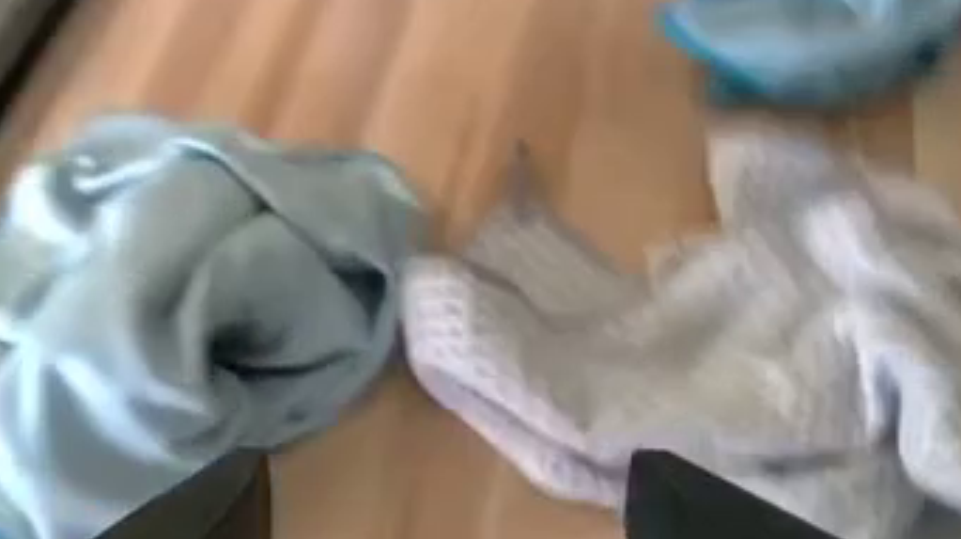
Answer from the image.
[INFO] the beige towel near (x=855, y=359) sideways correction (inches): right by 5.0
[INFO] the teal towel near (x=147, y=317) forward separation from fingertips along the gripper's pointing direction (inches): 6.6
[INFO] TCP to the beige towel near (x=855, y=359) along tool axis (inches): 5.8
[INFO] L/R of the teal towel near (x=147, y=317) w.r.t. gripper: left
